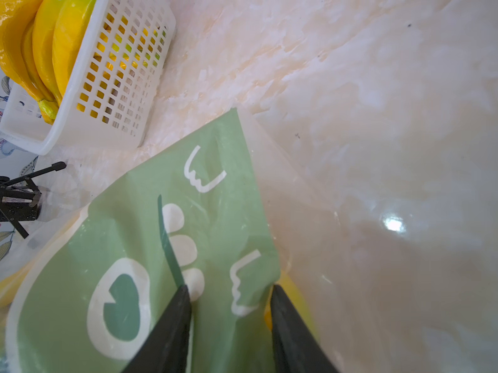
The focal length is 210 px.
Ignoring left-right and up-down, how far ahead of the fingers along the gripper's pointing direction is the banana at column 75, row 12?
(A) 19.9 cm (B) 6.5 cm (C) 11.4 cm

(A)

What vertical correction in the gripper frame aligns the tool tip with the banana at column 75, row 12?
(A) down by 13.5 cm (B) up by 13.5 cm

(B)

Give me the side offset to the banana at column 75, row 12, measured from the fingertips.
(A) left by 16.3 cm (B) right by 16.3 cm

(A)

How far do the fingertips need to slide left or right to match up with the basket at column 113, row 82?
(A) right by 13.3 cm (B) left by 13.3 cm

(B)

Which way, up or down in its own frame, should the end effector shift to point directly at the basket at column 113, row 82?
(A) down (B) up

(B)

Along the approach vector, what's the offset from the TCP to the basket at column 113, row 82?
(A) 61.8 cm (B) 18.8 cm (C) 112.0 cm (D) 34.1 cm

(B)

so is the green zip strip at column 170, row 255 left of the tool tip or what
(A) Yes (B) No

(A)

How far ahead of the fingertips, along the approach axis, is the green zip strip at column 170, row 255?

1.8 cm

